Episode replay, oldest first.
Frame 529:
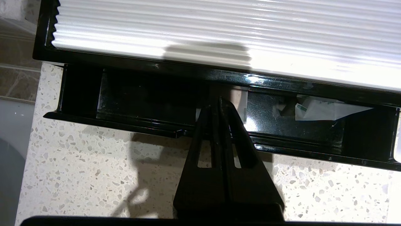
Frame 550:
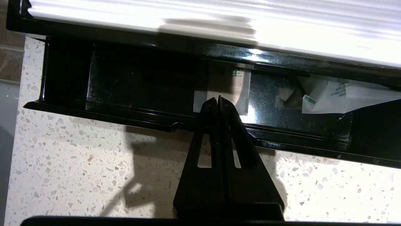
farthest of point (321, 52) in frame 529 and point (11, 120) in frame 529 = point (11, 120) in frame 529
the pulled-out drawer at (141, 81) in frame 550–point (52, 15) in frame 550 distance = 7 centimeters
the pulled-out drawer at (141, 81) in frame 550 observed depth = 16 centimeters
